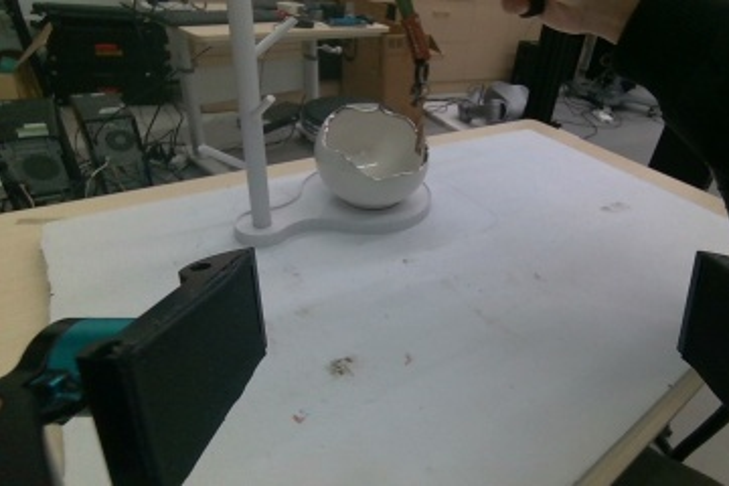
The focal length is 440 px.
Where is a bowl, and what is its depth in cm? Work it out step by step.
Position in the image: (369, 146)
Endpoints: (314, 155), (426, 155)
Span in pixels = 426 - 314 = 112 px
Actual span ≈ 13.2 cm
Depth = focal length * actual span / span in pixels = 440 * 13.2 / 112 = 51.9 cm
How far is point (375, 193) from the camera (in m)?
0.501
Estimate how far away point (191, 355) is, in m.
0.065
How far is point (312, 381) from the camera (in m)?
0.343
